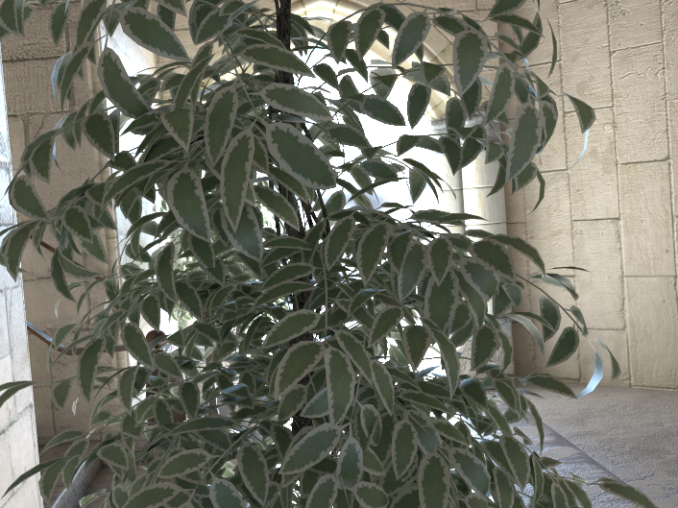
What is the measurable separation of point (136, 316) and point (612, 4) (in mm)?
4690

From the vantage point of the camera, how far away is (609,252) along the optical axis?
525 centimetres

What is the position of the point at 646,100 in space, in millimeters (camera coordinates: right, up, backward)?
(1801, 899, -5035)

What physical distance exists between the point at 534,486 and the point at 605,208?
4.49m

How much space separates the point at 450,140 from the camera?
98 cm

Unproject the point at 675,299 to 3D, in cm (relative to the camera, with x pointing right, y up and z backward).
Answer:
(197, -26, -503)

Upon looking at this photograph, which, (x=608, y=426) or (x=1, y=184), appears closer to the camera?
(x=1, y=184)

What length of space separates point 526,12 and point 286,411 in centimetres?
506

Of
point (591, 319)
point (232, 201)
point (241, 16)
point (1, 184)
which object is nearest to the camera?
point (232, 201)

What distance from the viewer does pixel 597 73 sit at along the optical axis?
5.20 metres

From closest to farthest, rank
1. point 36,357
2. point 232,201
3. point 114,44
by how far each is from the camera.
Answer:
1. point 232,201
2. point 36,357
3. point 114,44

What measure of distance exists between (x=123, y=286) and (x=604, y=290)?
15.1 ft

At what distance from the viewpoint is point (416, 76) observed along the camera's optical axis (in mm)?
1045

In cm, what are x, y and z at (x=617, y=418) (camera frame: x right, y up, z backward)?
(148, -87, -455)

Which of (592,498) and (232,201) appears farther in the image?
(592,498)

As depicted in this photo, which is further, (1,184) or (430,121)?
(430,121)

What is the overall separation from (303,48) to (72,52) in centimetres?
26

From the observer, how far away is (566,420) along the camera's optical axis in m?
4.58

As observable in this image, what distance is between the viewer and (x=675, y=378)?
506 cm

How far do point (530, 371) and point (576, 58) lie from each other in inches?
79.7

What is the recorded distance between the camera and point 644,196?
16.7ft

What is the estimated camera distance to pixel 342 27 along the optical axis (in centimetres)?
88

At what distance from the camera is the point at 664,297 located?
507 cm
